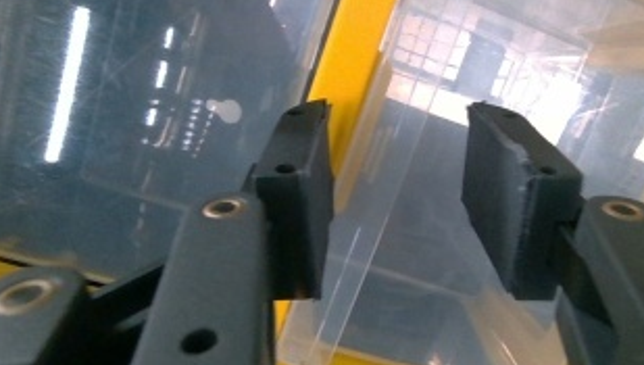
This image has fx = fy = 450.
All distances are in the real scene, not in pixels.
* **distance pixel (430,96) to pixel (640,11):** 0.07 metres.
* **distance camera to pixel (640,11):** 0.11 metres.
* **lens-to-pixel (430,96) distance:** 0.11 metres.
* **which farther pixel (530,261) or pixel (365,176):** Pixel (365,176).
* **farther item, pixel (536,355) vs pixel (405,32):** Pixel (536,355).
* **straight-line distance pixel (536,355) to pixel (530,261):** 0.06 metres.
